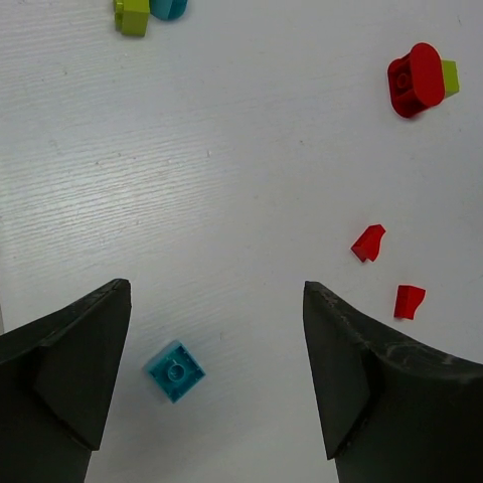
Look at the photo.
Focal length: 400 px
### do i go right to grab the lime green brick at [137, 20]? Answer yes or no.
no

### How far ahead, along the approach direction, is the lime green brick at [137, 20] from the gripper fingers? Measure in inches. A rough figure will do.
10 inches

